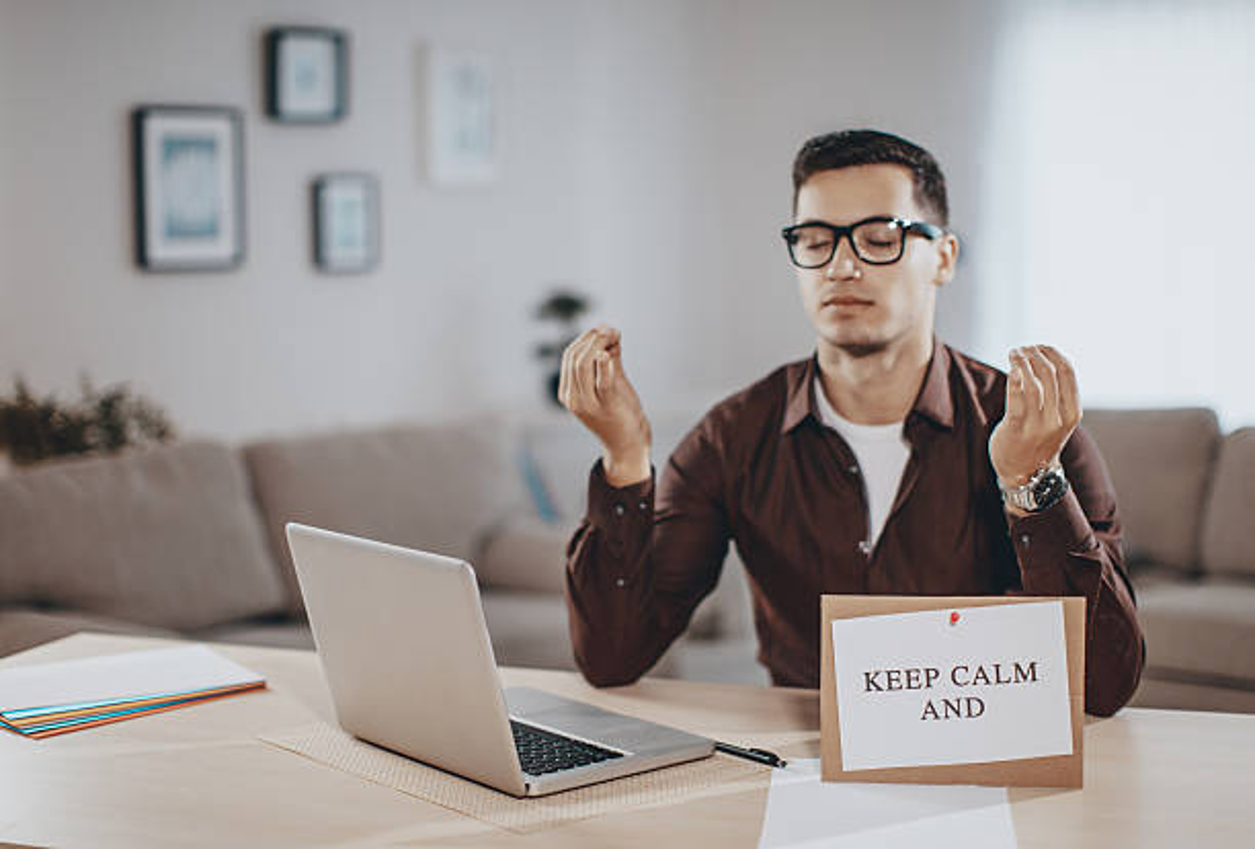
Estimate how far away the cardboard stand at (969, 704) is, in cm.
225.6
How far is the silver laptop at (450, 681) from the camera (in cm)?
231.5
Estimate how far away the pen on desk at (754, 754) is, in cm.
233.7
